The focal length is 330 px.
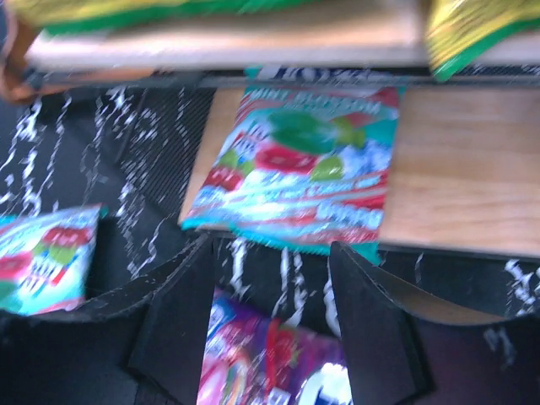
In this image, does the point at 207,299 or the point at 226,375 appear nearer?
the point at 207,299

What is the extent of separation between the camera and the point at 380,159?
0.223 meters

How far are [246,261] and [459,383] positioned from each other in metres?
0.204

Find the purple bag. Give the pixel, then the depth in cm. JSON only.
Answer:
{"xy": [270, 364], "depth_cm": 18.6}

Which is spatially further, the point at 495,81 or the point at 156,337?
the point at 495,81

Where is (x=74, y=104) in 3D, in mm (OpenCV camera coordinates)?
(-214, -110, 352)

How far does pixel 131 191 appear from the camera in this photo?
292mm

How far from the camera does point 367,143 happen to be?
0.228m

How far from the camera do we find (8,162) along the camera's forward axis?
33.0cm

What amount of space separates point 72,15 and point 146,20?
24mm

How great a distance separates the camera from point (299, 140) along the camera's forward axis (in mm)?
232

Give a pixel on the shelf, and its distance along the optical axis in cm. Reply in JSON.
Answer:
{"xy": [456, 169], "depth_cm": 23.8}

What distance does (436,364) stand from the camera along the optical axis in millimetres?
54

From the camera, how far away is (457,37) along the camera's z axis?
83 millimetres

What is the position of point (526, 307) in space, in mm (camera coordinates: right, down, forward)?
(161, 65, 208)

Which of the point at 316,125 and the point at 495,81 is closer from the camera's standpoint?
the point at 316,125

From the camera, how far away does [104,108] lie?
342 millimetres

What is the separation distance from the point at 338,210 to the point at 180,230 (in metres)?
0.131

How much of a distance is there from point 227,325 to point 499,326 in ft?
0.592
